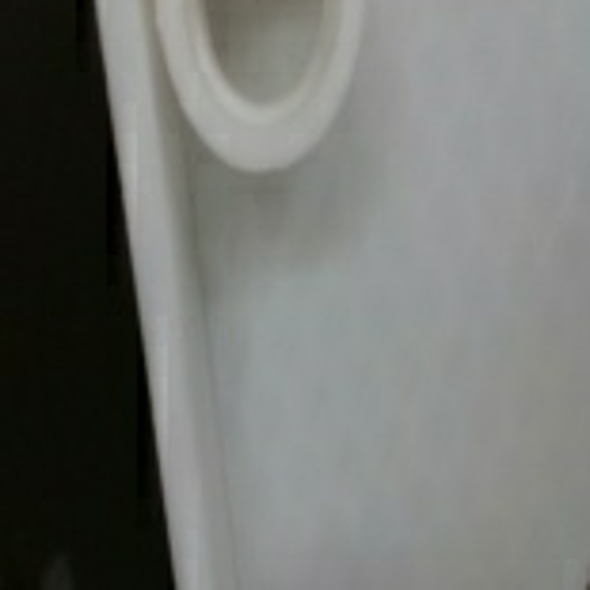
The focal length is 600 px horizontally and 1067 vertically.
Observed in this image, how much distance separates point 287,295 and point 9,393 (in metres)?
0.062

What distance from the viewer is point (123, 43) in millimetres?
97

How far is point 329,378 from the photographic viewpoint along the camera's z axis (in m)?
0.131

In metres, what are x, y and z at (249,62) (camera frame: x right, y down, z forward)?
(-0.009, -0.027, 0.122)

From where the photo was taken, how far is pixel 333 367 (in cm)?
13.1

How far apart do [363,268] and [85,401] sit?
6.3 centimetres

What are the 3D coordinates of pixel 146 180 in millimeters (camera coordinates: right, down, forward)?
(-25, -11, 100)

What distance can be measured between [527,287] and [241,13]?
6.9 centimetres

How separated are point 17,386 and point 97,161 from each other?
3.3 cm

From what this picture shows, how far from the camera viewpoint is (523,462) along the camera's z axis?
136 millimetres

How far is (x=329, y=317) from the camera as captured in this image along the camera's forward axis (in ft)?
0.425

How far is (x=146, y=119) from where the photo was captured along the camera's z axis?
99 mm

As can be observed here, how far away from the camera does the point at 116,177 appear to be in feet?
0.415

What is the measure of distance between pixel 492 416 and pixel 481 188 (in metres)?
0.029

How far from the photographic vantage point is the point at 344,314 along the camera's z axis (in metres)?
0.130

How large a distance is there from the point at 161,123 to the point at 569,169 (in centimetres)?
8.4

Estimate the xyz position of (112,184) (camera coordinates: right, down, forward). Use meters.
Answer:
(-0.038, -0.013, 0.127)

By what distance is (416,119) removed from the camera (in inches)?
4.92
